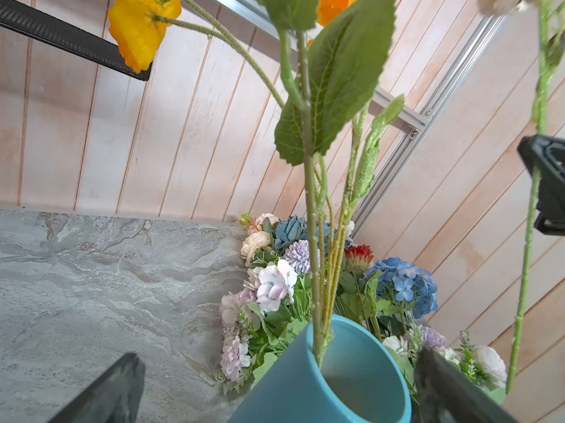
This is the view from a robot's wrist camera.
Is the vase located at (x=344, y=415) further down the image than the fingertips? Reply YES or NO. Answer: YES.
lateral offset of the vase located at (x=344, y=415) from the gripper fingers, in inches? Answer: Right: 1.3 in.
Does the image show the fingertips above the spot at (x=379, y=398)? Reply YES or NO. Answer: YES.
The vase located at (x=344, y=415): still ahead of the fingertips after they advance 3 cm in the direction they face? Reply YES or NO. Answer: NO.
